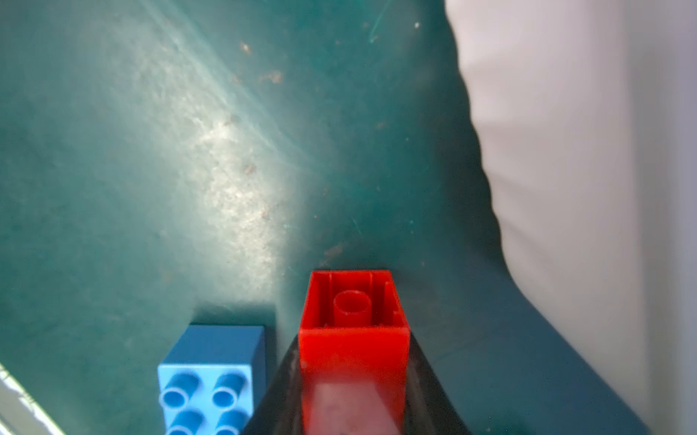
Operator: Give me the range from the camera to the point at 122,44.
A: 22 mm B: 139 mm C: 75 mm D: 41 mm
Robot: C
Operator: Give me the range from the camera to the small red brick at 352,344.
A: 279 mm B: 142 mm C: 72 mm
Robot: C
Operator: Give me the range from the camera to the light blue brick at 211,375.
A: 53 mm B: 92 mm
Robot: B
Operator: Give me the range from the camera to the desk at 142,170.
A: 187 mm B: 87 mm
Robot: B
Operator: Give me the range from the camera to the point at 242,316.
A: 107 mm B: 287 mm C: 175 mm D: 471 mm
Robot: A
